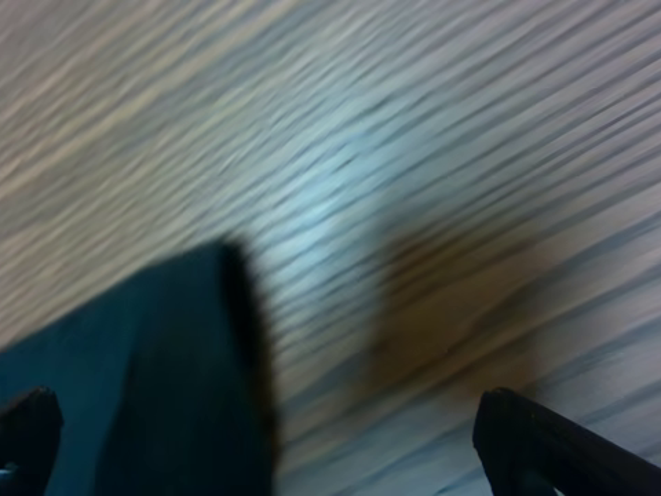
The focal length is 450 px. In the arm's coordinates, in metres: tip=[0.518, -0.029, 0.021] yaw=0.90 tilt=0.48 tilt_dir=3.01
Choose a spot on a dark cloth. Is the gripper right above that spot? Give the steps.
Dark cloth: pixel (143, 360)
Where the gripper would land: (292, 373)
Error right in the picture ≈ -0.046 m
Error up in the picture ≈ 0.000 m
Picture right, in the arm's axes = (cos(yaw), sin(yaw)) = (cos(0.90), sin(0.90)) = (0.622, 0.783)
Picture up, in the arm's axes = (-sin(yaw), cos(yaw)) = (-0.783, 0.622)
Move = error right × picture right + error up × picture up = -0.046 × (0.622, 0.783) + 0.000 × (-0.783, 0.622) = (-0.029, -0.036) m
Target = tip + move = (0.518, -0.029) + (-0.029, -0.036) = (0.489, -0.065) m
Distance to move = √((-0.029)² + (-0.036)²) = 0.046 m
Lined up (within 0.02 m)? 0.046 ≥ 0.02, so no
